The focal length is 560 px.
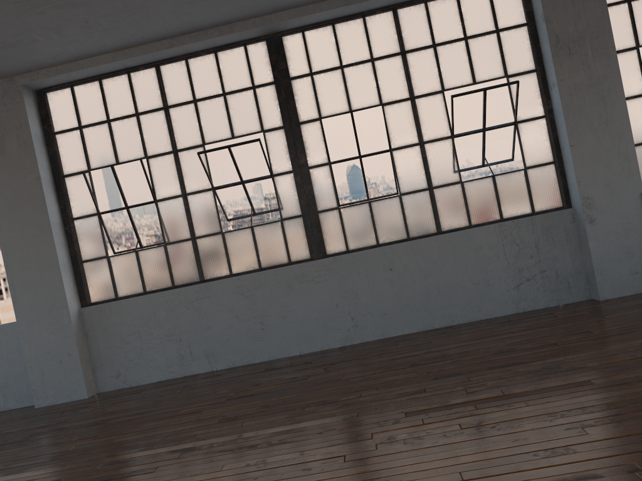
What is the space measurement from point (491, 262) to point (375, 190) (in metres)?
1.35

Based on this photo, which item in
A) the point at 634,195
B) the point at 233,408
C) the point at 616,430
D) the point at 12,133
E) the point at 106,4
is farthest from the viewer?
the point at 12,133

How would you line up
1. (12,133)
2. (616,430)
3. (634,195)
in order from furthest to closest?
1. (12,133)
2. (634,195)
3. (616,430)

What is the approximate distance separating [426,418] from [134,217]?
3929mm

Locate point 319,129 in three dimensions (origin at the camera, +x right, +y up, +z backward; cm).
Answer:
(-2, 126, -551)

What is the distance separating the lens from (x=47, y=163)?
5650 millimetres

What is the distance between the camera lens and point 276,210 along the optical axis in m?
5.88

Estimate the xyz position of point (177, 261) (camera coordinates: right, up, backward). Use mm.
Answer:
(-1461, -56, -5667)

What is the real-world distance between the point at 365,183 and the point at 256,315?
172 cm

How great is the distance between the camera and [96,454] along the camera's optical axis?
355 cm

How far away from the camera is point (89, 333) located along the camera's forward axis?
5.68m

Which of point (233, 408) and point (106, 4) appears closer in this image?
point (233, 408)

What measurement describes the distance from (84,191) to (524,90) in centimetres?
450

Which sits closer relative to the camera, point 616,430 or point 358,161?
point 616,430

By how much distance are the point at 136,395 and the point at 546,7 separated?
5186 millimetres

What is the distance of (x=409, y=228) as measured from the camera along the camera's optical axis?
18.0 feet

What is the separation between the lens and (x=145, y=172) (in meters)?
5.54

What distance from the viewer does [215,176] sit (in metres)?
5.50

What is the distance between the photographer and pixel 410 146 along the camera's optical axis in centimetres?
544

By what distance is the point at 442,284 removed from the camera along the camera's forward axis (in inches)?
212

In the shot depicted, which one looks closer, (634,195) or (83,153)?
(634,195)

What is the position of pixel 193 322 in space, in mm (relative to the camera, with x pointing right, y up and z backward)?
(-1285, -674, -5596)

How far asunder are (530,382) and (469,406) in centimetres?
46
